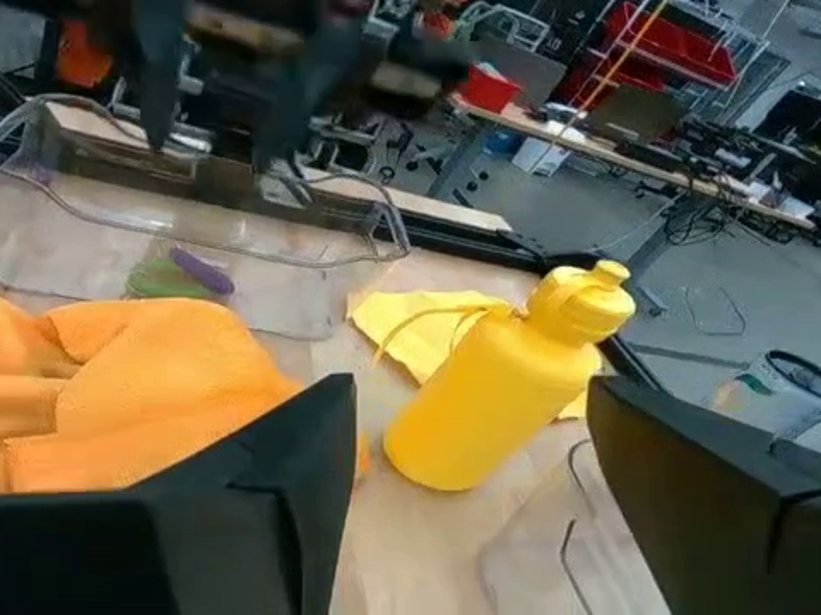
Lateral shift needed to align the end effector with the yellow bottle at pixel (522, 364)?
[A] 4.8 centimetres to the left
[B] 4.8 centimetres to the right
[B] 4.8 centimetres to the right
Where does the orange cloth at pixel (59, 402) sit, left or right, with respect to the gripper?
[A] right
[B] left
[B] left
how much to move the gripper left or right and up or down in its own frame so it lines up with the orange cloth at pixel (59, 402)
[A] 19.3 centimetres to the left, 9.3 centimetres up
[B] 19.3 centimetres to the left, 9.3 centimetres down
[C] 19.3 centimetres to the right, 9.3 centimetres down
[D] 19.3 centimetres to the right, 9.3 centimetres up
[B] 19.3 centimetres to the left, 9.3 centimetres down
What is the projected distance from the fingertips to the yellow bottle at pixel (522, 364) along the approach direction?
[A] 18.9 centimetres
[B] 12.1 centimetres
[A] 18.9 centimetres
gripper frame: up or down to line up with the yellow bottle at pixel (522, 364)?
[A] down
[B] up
[A] down
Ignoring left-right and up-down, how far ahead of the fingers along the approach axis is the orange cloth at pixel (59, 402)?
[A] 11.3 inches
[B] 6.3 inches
[B] 6.3 inches
